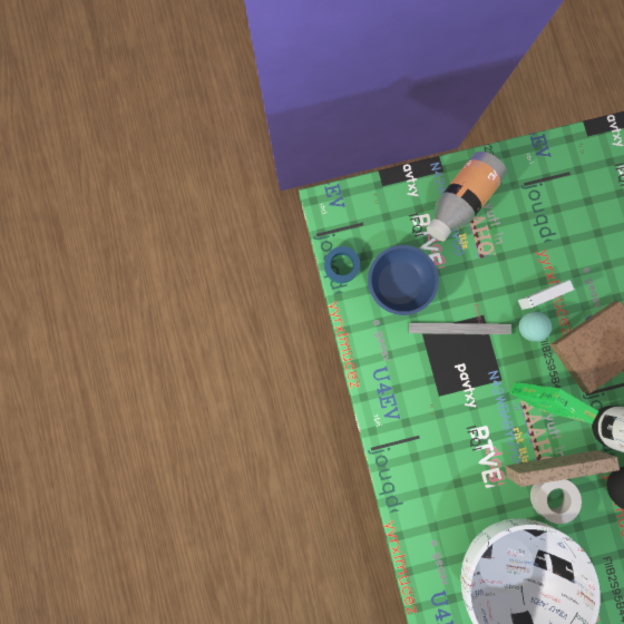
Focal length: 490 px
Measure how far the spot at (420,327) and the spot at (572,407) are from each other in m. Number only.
0.206

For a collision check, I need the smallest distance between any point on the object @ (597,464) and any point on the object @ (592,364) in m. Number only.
0.079

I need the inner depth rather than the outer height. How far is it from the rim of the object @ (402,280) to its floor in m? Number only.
0.027

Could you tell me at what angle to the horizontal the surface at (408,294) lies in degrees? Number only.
2

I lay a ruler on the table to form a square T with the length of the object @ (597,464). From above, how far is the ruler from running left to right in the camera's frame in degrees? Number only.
79

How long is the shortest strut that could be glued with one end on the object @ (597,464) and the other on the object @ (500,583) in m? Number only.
0.037

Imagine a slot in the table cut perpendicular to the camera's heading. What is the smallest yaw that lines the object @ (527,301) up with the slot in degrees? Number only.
23

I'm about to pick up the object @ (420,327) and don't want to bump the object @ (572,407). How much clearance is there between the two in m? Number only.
0.065

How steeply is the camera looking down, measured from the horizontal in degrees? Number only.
85

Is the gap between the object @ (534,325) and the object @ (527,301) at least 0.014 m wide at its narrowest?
nope

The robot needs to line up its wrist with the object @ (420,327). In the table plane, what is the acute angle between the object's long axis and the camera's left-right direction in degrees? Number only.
1

